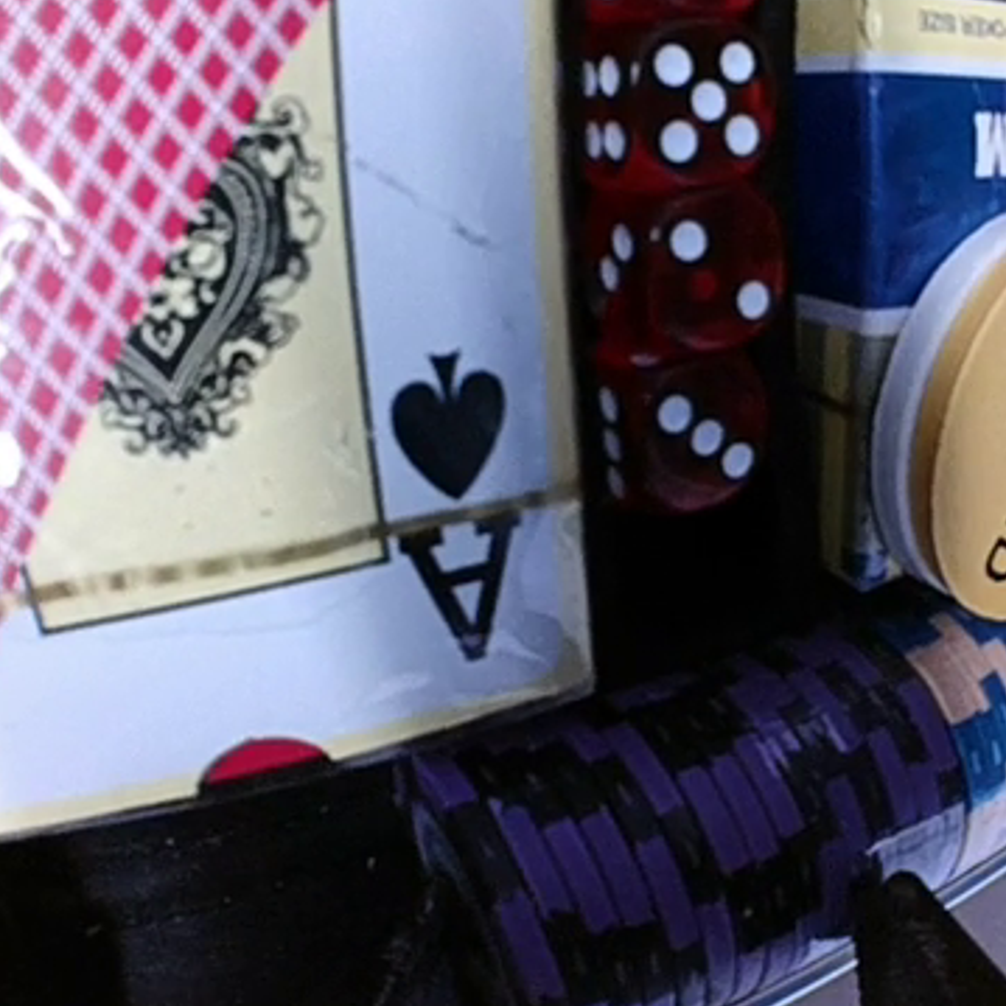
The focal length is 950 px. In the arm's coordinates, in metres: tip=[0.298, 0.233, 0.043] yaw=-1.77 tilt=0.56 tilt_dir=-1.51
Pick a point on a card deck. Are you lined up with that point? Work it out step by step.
Card deck: at (161, 169)
Where the gripper would land: (664, 923)
Gap right in the picture ≈ -0.036 m
Gap up in the picture ≈ 0.078 m
Picture right, in the arm's axes = (cos(yaw), sin(yaw)) = (cos(-1.77), sin(-1.77)) = (-0.198, -0.980)
Picture up, in the arm's axes = (-sin(yaw), cos(yaw)) = (0.980, -0.198)
Move = gap right × picture right + gap up × picture up = -0.036 × (-0.198, -0.980) + 0.078 × (0.980, -0.198) = (0.084, 0.020) m
New position = tip + move = (0.298, 0.233) + (0.084, 0.020) = (0.382, 0.253) m
Length of the move = √(0.084² + 0.020²) = 0.086 m
Lined up (within 0.02 m)? 0.086 ≥ 0.02, so no
